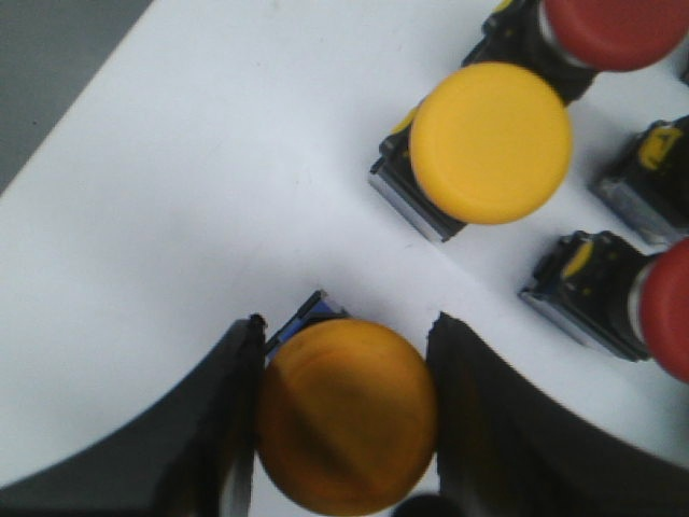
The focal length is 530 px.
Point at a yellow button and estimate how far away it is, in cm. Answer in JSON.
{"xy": [491, 131], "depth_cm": 12.4}
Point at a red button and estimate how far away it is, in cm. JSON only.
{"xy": [663, 307], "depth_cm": 12.7}
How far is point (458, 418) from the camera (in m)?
0.10
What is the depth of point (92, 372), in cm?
19.0
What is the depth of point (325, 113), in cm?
19.8
